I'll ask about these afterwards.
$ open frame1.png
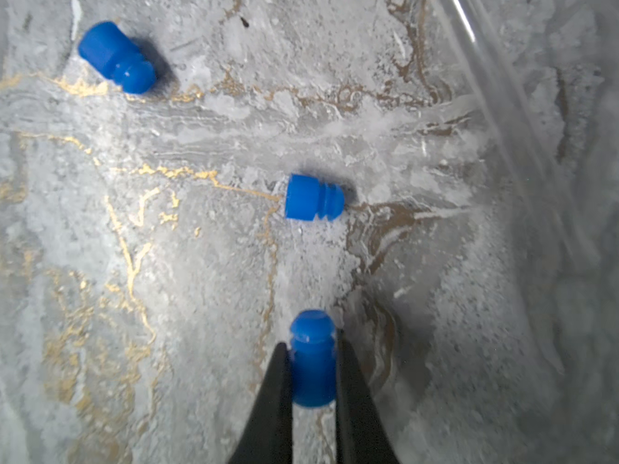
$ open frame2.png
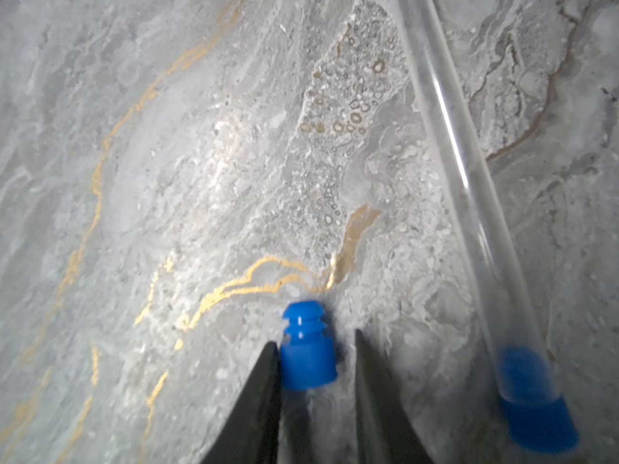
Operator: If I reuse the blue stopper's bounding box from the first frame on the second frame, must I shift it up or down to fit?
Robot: Down.
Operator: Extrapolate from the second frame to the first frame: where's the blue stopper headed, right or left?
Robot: Left.
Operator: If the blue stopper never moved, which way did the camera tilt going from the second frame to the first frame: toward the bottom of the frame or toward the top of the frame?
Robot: Toward the bottom of the frame.
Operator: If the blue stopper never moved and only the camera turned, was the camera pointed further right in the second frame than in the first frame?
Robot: No.
